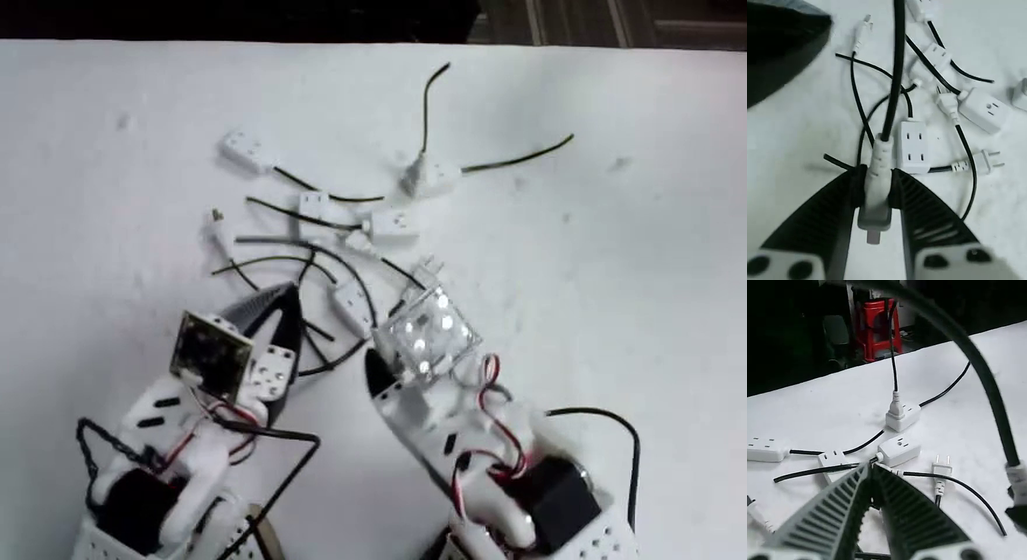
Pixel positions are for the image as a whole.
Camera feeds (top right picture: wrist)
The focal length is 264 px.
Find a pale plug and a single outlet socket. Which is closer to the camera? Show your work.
Pale plug: at (874, 201), depth ≈ 12.3 cm
Single outlet socket: at (986, 111), depth ≈ 27.3 cm
Compare the depths: 12.3 < 27.3
Closer to the camera: pale plug
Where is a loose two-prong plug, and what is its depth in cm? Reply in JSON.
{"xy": [983, 160], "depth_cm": 26.0}
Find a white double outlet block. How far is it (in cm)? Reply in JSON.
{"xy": [913, 146], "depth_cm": 25.2}
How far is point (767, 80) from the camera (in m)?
0.10
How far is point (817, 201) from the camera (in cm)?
10.6
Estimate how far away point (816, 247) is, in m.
0.08
